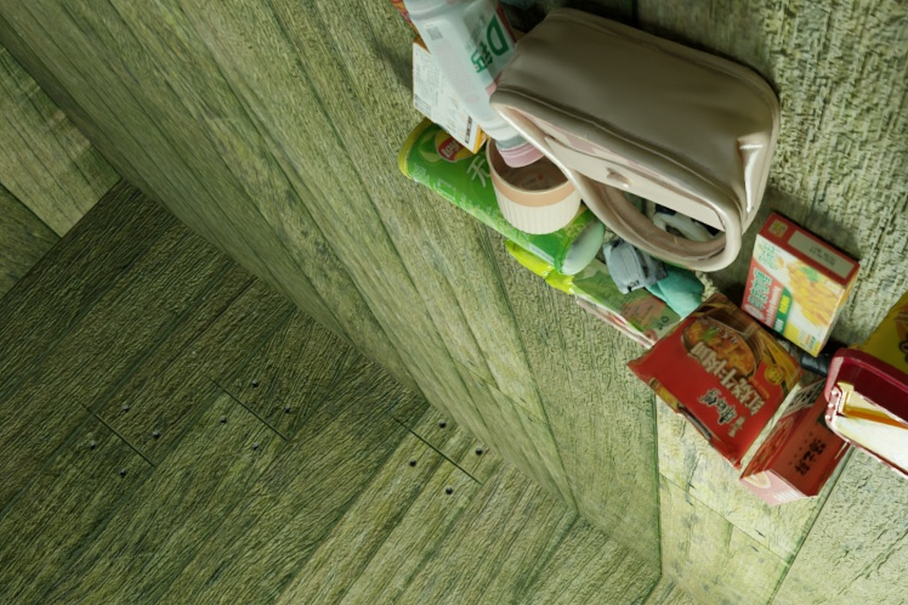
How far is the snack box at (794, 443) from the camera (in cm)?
103.1
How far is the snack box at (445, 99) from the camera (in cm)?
96.0
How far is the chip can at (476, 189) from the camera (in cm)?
110.9
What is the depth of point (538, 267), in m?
1.257
